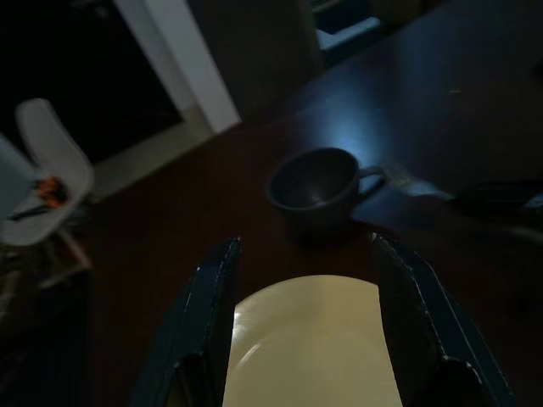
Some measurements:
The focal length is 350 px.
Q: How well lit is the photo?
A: Poorly lit, quite dark.
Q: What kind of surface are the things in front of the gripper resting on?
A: A dark tabletop.
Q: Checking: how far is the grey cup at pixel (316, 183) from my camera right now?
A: 14.6 in
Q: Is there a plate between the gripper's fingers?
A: Yes, a plate.
